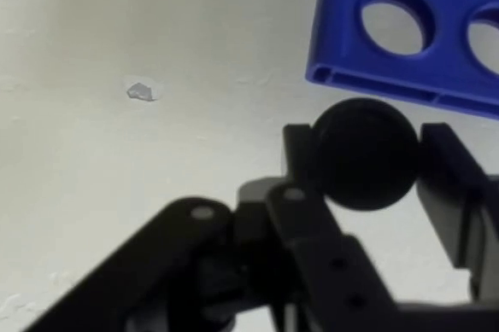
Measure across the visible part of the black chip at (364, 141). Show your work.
Physical span: about 3.0 cm
Endpoints: (361, 211), (367, 98)
Span in the image = sqrt((367 - 361)^2 + (211 - 98)^2) = 113 px
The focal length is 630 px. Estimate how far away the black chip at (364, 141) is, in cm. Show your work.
Distance = focal length * physical span / span in the image = 630 * 3.0 / 113 = 16.7 cm
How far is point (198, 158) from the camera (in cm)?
30.9
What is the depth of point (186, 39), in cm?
32.5
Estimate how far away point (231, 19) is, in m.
0.33
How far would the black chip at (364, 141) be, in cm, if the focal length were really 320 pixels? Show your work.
Distance = focal length * physical span / span in the image = 320 * 3.0 / 113 = 8.5 cm
